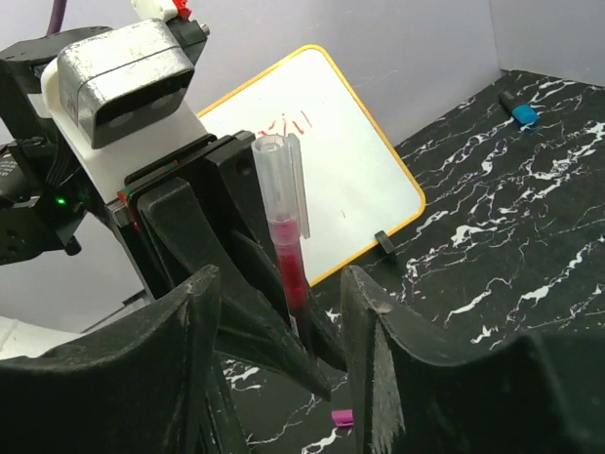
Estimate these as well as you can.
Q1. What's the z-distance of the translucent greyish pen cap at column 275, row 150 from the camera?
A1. 13.3 centimetres

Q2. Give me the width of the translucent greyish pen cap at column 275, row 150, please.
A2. 1.5 centimetres

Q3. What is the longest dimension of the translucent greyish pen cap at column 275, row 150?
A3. 3.0 centimetres

